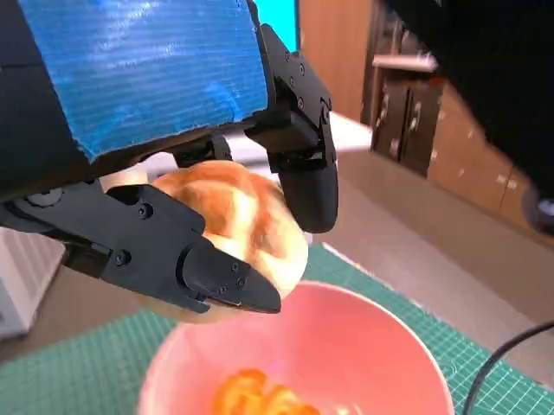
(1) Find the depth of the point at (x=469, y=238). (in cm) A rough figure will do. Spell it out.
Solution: One hundred eighty-three centimetres.
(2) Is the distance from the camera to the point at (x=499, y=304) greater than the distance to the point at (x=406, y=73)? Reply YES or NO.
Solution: NO.
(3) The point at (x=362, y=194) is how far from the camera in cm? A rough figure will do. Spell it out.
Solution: Two hundred thirty-six centimetres.
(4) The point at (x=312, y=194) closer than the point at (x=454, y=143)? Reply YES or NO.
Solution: YES.
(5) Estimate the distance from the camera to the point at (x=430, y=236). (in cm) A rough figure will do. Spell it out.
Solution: One hundred eighty-six centimetres.
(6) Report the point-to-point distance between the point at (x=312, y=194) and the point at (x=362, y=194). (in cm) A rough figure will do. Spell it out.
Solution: Two hundred twenty-eight centimetres.
